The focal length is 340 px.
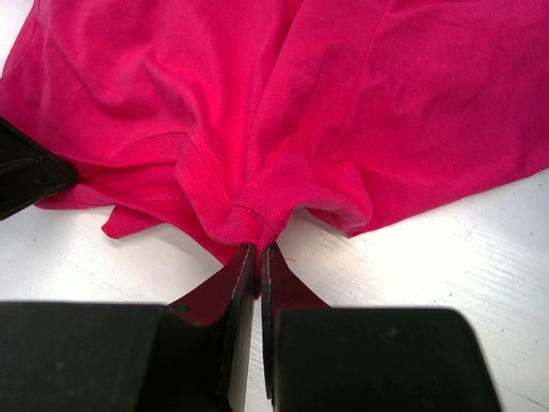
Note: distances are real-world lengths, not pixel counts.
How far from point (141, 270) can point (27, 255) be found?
0.313 ft

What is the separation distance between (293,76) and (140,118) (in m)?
0.114

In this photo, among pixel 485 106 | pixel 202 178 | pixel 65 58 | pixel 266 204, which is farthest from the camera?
pixel 65 58

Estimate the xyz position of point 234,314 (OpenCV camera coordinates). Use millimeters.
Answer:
(-9, 22, 72)

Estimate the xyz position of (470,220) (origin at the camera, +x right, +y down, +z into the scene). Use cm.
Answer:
(12.4, 0.6, 21.2)

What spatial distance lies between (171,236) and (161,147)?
63 mm

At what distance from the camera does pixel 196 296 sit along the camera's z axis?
0.085 m

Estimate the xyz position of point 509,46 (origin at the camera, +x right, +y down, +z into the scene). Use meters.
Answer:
(0.145, -0.101, 0.204)

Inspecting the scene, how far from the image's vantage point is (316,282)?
0.220 meters

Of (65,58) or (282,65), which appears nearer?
(282,65)

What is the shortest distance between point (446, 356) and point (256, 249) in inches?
4.08

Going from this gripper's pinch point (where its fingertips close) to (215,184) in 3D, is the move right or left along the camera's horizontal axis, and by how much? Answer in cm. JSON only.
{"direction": "left", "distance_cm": 2.6}

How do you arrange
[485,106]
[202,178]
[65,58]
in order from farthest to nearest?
[65,58], [485,106], [202,178]

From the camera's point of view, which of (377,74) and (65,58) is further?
(65,58)

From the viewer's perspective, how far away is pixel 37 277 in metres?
0.250

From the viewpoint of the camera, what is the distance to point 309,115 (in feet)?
0.682

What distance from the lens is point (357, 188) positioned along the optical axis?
21.1 cm

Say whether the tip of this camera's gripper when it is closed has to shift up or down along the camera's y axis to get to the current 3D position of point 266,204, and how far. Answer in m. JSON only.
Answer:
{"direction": "up", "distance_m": 0.020}

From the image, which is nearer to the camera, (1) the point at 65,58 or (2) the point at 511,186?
(2) the point at 511,186

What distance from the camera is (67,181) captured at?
22.7 centimetres

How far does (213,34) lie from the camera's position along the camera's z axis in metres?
0.216

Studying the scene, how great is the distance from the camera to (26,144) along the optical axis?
0.199 meters

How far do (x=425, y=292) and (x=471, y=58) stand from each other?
148 millimetres

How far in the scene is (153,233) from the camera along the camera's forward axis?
241 mm

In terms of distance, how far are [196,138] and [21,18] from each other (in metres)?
0.230

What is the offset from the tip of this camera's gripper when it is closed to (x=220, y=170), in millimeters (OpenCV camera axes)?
(-25, -40, 41)

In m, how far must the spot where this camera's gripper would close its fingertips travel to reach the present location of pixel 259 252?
0.020
